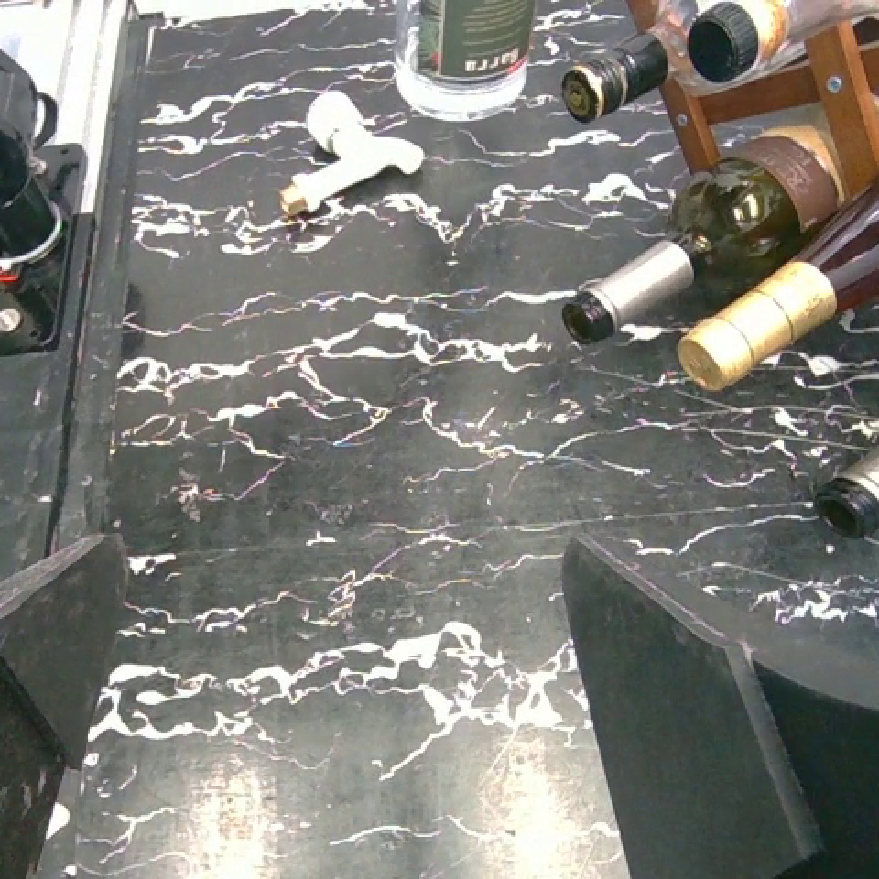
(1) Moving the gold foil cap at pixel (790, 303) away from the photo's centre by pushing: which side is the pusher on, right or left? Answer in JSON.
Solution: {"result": "left"}
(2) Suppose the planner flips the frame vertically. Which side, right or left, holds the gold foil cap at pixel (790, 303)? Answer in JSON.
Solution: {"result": "right"}
